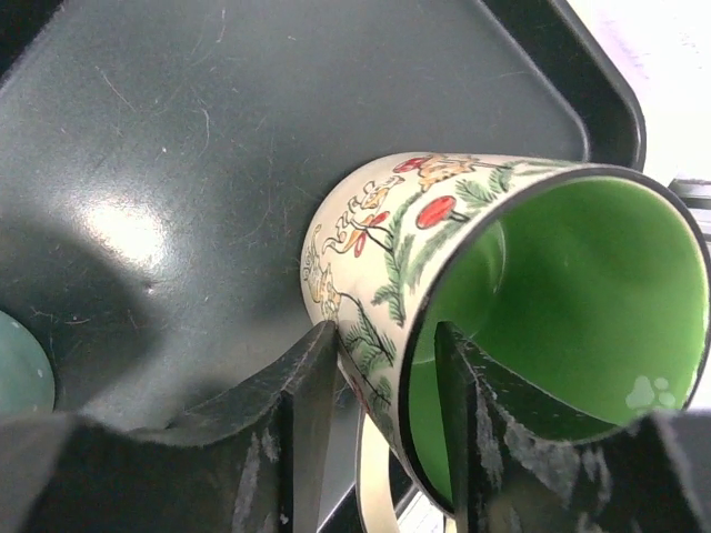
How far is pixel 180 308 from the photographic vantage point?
7.86 inches

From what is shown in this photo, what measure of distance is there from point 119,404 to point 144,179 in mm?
91

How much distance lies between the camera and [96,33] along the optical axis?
17.5 cm

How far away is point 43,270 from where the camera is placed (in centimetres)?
18.3

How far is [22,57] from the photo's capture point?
17.0 cm

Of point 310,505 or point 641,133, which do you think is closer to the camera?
point 310,505

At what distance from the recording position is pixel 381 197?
0.485 feet

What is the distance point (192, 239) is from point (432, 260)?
120mm

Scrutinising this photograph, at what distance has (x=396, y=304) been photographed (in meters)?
0.115

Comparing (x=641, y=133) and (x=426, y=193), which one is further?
(x=641, y=133)

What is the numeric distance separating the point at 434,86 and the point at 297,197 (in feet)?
0.258

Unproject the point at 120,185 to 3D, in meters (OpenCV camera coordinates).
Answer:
(-0.087, -0.030, 0.186)

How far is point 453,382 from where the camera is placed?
0.108m

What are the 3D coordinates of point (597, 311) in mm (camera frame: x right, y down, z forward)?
(83, 15, 158)

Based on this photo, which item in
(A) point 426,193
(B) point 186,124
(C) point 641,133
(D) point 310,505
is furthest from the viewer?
(C) point 641,133

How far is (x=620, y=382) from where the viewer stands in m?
0.148

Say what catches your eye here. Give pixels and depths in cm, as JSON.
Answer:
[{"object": "black tray", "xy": [136, 133], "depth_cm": 18.4}, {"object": "cream mug", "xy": [436, 222], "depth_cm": 11.5}]

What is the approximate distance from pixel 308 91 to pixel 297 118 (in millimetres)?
12
